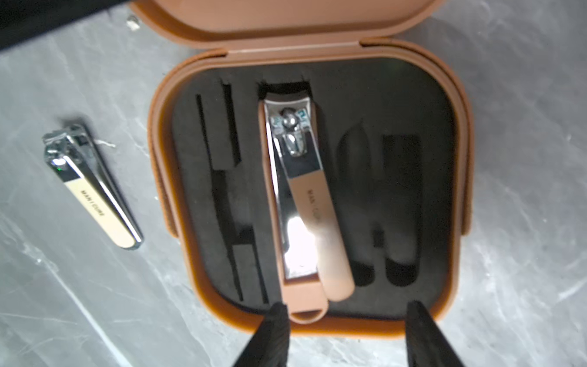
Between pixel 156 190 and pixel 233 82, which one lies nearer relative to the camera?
pixel 233 82

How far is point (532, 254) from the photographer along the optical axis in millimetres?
114

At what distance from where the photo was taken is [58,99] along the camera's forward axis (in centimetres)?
13.1

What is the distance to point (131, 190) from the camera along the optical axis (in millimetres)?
142

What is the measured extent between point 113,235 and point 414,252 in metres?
0.135

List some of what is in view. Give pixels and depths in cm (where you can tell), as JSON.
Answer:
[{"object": "mirror-polished metal clipper", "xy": [292, 223]}, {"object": "black foam insert", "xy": [427, 101], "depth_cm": 9.3}, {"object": "matt brown plastic case", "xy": [159, 170], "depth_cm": 12.3}]

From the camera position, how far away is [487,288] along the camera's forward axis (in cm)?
12.4

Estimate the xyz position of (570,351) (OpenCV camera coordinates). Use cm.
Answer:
(12.9, 7.3, 12.8)

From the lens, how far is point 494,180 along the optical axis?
10.6 cm

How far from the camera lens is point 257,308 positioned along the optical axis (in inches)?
5.67

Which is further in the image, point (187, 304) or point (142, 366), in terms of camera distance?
point (142, 366)

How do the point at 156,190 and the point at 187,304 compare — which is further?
the point at 187,304

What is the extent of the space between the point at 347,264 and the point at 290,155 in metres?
0.048

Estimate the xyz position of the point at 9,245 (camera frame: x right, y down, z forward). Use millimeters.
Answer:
(-142, 28, 171)

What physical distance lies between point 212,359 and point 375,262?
0.110 meters

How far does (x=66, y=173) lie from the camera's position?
134 mm

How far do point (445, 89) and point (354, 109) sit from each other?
3.1cm

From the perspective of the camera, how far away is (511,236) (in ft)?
0.370
